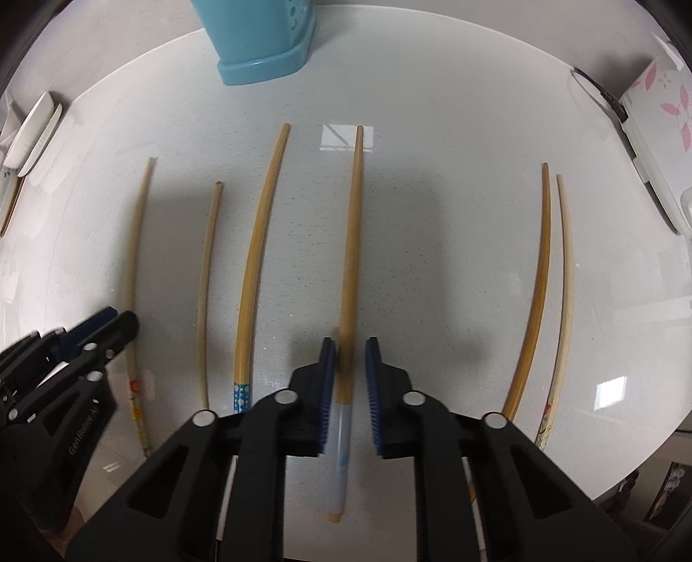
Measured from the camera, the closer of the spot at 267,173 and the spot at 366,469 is the spot at 366,469.
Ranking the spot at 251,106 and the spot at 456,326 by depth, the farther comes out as the spot at 251,106.
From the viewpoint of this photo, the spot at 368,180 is 0.15 meters away.
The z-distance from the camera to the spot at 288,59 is 0.15 meters.
